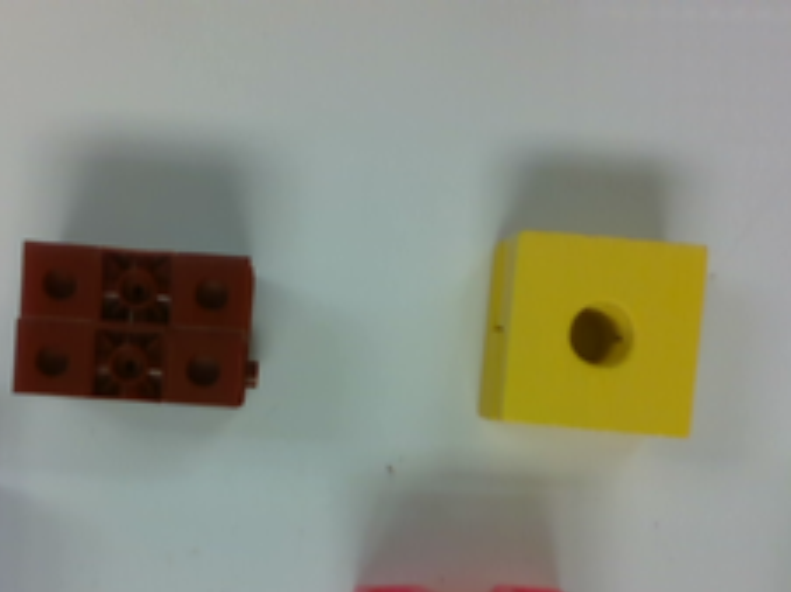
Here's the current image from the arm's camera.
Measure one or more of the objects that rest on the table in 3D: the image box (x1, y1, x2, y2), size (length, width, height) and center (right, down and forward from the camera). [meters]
yellow cube block: [480, 231, 707, 438], [0.053, 0.049, 0.030], [0.051, 0.012, 0.301] m

